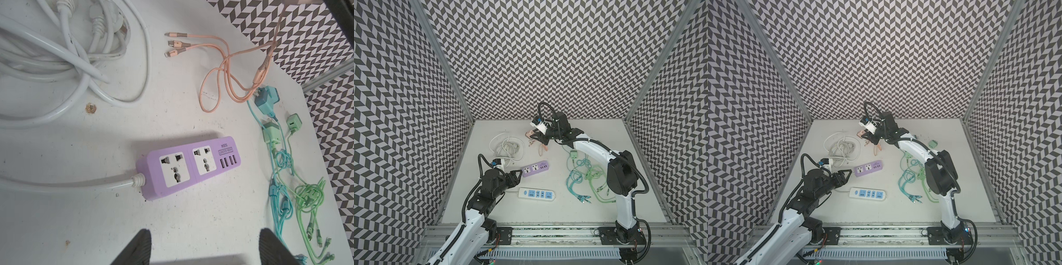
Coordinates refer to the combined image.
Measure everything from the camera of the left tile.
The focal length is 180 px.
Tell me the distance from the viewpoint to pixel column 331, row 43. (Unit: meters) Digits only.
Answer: 0.57
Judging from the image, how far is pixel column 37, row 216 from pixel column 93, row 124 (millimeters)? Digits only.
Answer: 91
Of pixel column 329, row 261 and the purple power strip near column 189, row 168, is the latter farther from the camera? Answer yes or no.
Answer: no
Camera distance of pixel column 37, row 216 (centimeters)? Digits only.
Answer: 16
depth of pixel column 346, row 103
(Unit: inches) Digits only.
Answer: 25
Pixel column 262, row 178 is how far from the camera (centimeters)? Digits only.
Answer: 35
